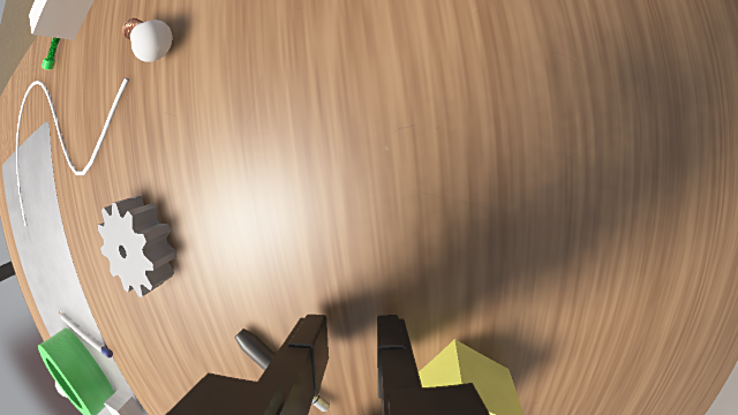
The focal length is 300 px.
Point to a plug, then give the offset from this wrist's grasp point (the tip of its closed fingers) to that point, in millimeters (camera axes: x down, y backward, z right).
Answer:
(265, 356), offset (18, -9, -45)

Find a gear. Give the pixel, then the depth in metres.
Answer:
[137, 243], 0.116 metres

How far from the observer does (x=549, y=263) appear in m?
0.109

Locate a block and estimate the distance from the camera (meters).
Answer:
(474, 370), 0.107 meters

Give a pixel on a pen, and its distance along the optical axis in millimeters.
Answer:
[87, 336], 180 millimeters

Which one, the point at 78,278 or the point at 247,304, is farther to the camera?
the point at 78,278

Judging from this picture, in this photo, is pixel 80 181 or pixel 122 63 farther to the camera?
pixel 80 181

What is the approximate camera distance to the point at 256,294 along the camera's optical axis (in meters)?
0.132

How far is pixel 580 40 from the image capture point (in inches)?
3.38

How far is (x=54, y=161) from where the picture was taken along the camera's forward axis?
0.144 m

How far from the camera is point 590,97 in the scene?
9.1 centimetres

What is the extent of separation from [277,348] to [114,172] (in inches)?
5.64

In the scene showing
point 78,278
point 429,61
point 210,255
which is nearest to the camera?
point 429,61

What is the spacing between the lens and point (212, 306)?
0.140 meters

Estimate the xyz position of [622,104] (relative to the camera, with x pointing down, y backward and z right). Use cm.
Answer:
(-4.4, -8.9, 10.9)

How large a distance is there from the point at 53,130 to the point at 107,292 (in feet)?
0.472

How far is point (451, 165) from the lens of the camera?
0.349 ft

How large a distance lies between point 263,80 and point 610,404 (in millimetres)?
282

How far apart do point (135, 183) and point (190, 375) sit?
137 millimetres

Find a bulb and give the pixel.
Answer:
(148, 38)

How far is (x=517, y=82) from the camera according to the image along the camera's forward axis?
95mm

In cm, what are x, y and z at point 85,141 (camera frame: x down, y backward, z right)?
(-4.5, -13.2, -19.3)
